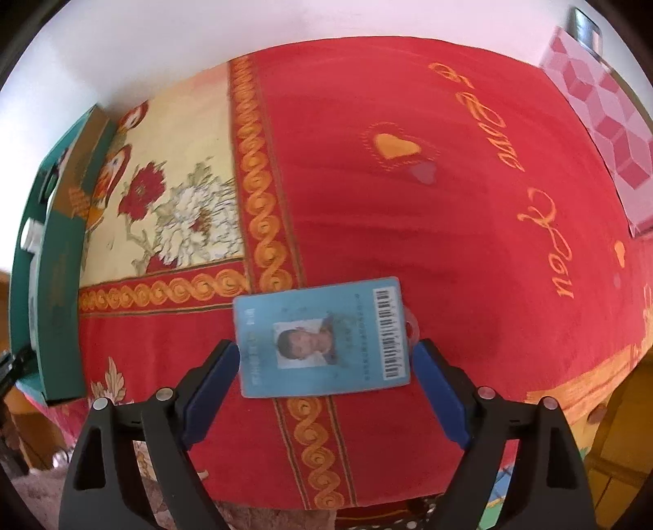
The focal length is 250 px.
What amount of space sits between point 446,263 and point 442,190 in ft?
0.140

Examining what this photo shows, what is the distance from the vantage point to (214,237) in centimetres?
13.4

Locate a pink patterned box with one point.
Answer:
(600, 110)

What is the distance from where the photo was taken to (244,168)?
0.467 feet

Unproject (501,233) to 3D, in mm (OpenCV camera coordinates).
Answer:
(100, -23, 118)

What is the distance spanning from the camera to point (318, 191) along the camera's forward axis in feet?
0.437

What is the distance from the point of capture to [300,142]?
0.142m

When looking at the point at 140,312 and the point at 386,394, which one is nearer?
the point at 386,394

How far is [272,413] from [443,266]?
0.375ft

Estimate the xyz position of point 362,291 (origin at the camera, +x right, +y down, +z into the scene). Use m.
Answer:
(0.017, 0.008, 0.118)

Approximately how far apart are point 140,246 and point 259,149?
0.346ft

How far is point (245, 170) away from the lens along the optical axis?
14.2 centimetres

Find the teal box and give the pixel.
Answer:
(53, 261)

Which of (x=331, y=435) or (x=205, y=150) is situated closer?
(x=331, y=435)

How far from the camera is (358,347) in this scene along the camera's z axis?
0.113 meters

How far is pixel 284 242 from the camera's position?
129mm

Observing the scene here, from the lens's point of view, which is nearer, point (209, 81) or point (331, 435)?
point (331, 435)

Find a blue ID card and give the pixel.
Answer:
(323, 336)

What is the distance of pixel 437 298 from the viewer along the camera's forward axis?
0.115 metres

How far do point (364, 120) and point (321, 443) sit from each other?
0.623ft
